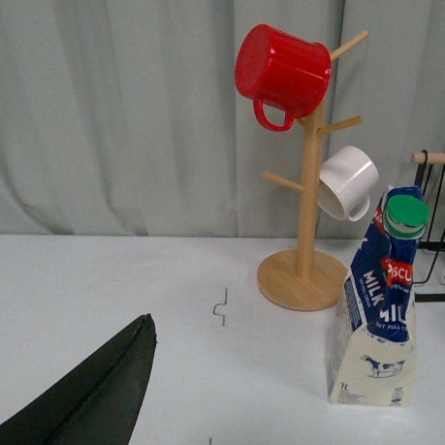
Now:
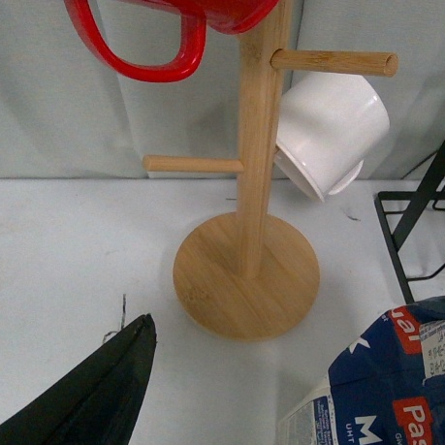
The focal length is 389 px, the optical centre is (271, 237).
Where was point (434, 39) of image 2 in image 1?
[399, 139]
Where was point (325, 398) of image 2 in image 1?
[349, 277]
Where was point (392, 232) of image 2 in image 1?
hidden
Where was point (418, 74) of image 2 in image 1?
[395, 158]
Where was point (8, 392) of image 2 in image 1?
[160, 327]
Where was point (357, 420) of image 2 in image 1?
[364, 275]
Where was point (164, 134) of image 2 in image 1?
[255, 198]
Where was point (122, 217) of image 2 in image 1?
[223, 253]
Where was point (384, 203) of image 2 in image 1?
hidden
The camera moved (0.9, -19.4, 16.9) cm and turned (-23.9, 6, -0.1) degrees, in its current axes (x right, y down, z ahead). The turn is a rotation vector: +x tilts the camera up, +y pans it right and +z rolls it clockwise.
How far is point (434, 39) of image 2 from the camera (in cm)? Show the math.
Match in image 1: (399, 139)
Lens distortion: small
Without the rotation = (399, 139) rotated by (23.9, -6, 0.1) degrees = (378, -60)
Parallax in y = -60 - 39 = -99 px
Pixels from centre = -60 - 237 = -297 px
Depth = (focal length * move down - pixels from centre * move ahead) / parallax = (389 * (-19.4) - (-297) * 16.9) / (-99) = (-7546.6 - (-5019.3)) / (-99) = -2527.3 / (-99) = 25.5 cm
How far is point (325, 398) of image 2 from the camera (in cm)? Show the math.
Match in image 1: (349, 277)
Lens distortion: small
Without the rotation = (349, 277) rotated by (23.9, -6, 0.1) degrees = (309, 111)
Parallax in y = 111 - 398 = -287 px
Pixels from centre = 111 - 237 = -126 px
Depth = (focal length * move down - pixels from centre * move ahead) / parallax = (389 * (-19.4) - (-126) * 16.9) / (-287) = (-7546.6 - (-2129.4)) / (-287) = -5417.2 / (-287) = 18.9 cm
